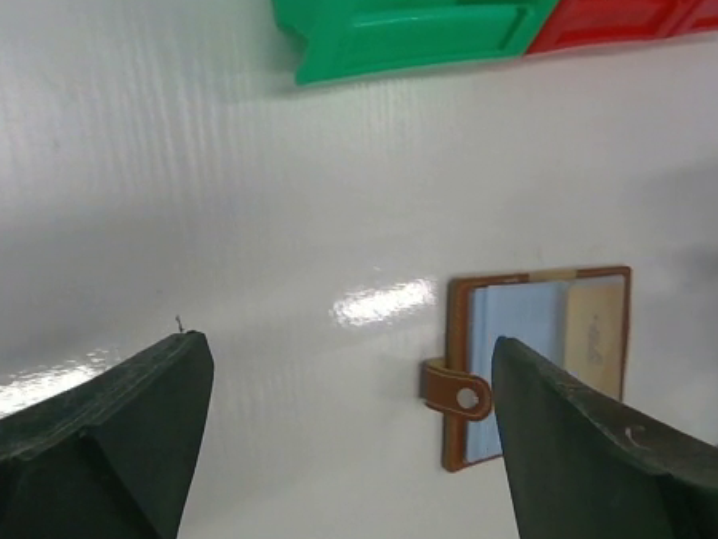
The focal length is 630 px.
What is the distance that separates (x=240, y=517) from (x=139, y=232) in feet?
0.42

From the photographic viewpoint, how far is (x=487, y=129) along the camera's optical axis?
32.5cm

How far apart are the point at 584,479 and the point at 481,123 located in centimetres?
26.3

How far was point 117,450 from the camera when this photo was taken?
0.317ft

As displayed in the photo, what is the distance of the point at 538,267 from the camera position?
35.7cm

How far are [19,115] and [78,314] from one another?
0.07 m

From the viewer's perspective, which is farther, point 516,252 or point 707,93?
point 707,93

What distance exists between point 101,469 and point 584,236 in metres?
0.34

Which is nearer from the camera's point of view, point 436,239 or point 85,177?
point 85,177

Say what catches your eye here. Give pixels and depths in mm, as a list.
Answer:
- holder (458, 393): 296 mm

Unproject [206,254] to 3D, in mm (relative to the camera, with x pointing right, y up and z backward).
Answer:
(-60, 6, -247)

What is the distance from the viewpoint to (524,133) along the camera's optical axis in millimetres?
341

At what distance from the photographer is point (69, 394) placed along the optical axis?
102 mm

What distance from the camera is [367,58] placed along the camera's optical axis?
0.24 m

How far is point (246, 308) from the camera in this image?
0.26 m

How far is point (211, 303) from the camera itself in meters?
0.25

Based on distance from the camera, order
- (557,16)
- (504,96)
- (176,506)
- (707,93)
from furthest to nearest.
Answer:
(707,93) > (504,96) > (557,16) > (176,506)

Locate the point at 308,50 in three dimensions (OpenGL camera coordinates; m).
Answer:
(-0.018, 0.078, -0.224)
